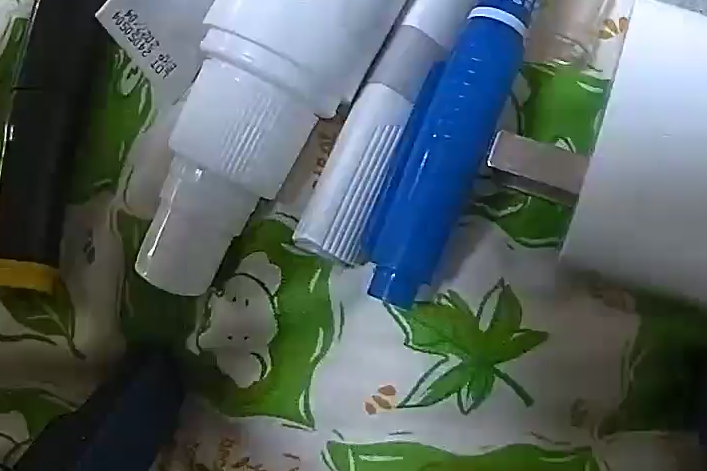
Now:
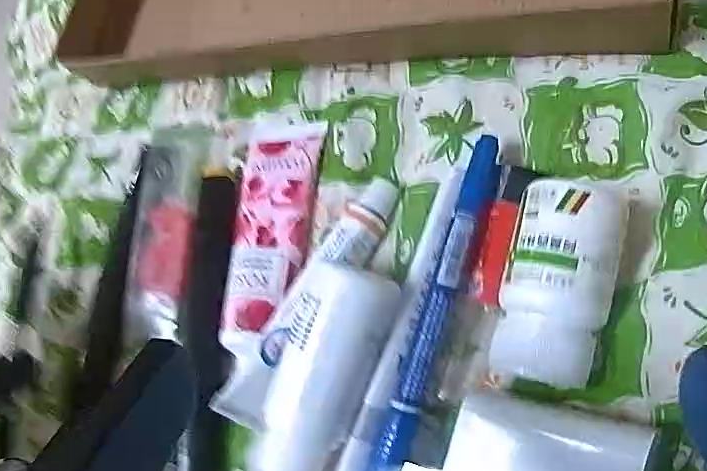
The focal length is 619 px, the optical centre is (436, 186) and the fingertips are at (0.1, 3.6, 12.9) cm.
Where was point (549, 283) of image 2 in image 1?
out of view
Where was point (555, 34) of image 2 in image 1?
out of view
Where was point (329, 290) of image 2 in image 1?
out of view
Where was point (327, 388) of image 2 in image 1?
out of view
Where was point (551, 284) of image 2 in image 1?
out of view
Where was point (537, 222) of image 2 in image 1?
out of view
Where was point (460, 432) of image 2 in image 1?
[640, 51]
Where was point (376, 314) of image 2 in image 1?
out of view
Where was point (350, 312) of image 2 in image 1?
out of view
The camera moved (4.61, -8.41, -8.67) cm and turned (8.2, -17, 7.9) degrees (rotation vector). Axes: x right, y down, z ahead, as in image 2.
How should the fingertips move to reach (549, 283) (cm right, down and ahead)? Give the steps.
Same point in image 1: out of view, so can't triangulate
Depth by eye ~ 16.6 cm
Right of the camera = (x - centre x) * depth / focal length = (549 - 436) * 16.6 / 619 = 3.0 cm
Down from the camera = (y - centre y) * depth / focal length = (283 - 186) * 16.6 / 619 = 2.6 cm
From the fingertips = (right, down, depth) - fingertips = (3.0, 2.6, 16.6) - (0.1, 3.6, 12.9) = (2.9, -1.0, 3.7) cm
Would closing now pinch that exact spot? no
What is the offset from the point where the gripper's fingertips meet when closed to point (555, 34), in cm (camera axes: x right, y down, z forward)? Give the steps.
Same point in image 1: out of view, so can't triangulate
Depth by eye ~ 20.7 cm
Right of the camera ~ 4.1 cm
Down from the camera ~ -5.3 cm
From the fingertips = (right, down, depth) - fingertips = (4.1, -5.3, 20.7) - (0.1, 3.6, 12.9) = (4.0, -8.9, 7.8) cm
Would closing now pinch that exact spot? no
